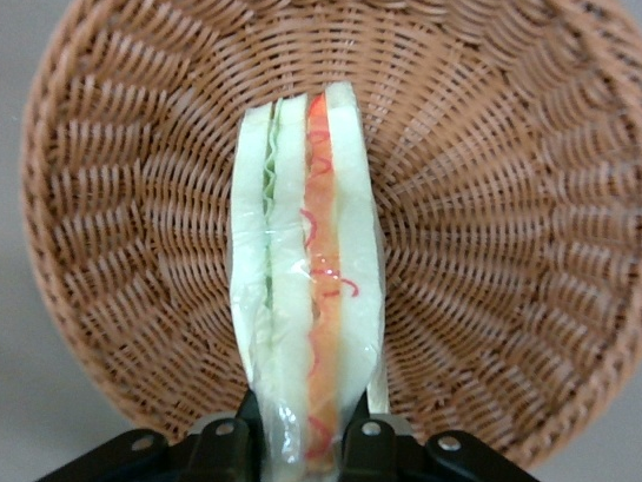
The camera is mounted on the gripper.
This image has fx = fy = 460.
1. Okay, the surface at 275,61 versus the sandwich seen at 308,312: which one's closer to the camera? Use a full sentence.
Comparing how far the surface at 275,61 and the sandwich seen at 308,312 are from the camera, the nearer is the sandwich seen at 308,312.
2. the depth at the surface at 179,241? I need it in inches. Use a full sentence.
Relative to the camera, the surface at 179,241 sits at a depth of 10 in.
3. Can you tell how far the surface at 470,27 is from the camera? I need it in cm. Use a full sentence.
Measured from the camera, the surface at 470,27 is 20 cm away.
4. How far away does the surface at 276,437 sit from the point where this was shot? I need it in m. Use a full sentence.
Relative to the camera, the surface at 276,437 sits at a depth of 0.13 m.
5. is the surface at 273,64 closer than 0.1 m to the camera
no
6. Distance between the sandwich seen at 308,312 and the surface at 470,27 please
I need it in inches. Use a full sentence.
The surface at 470,27 lies at a distance from the sandwich seen at 308,312 of about 6 in.
